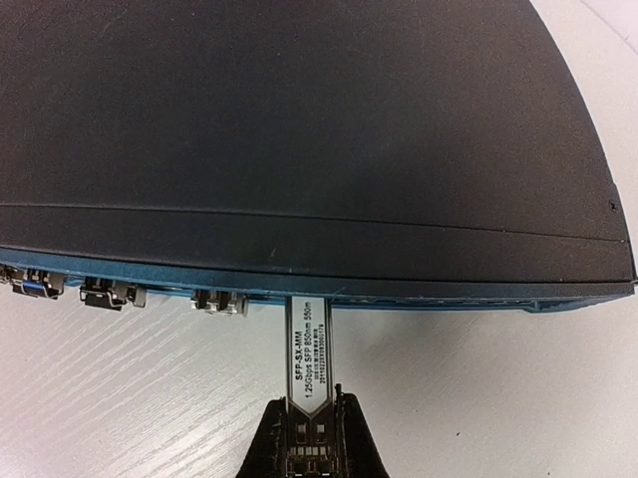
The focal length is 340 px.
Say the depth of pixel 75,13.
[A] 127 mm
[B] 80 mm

[A]

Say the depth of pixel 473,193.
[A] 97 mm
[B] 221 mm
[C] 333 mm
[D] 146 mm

[A]

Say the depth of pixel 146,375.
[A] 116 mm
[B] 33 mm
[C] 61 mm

[A]

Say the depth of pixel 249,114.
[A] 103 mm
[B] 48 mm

[A]

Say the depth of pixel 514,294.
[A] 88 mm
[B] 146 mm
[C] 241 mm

[A]

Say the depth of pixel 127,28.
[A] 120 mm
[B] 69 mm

[A]

